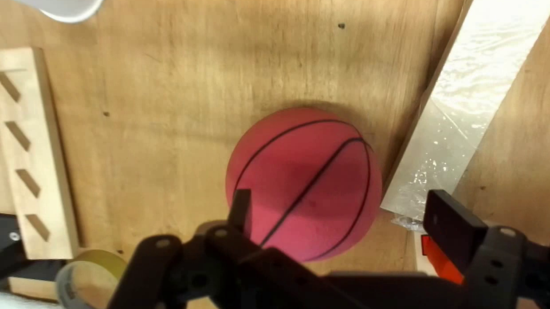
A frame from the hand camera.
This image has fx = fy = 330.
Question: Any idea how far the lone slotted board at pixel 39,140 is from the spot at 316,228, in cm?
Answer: Close to 29.2 cm.

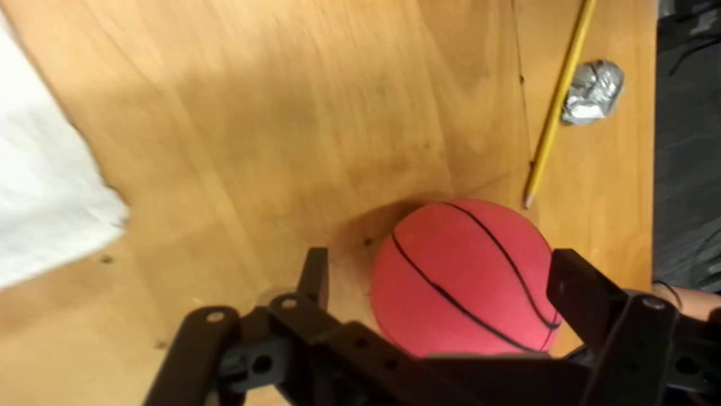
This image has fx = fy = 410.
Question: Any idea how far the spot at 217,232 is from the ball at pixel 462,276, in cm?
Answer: Close to 15.1 cm.

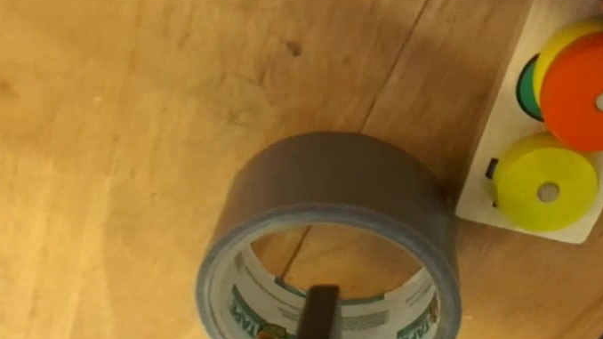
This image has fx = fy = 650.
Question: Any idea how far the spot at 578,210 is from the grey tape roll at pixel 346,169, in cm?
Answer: Close to 8.4 cm.

